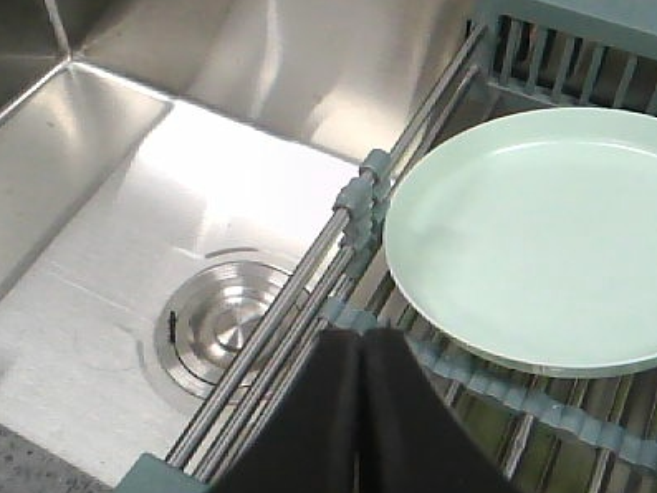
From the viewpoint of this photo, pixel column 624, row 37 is 17.2 inches away.
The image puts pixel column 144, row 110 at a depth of 27.0 inches.
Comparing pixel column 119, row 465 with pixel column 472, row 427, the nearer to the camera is pixel column 472, row 427.
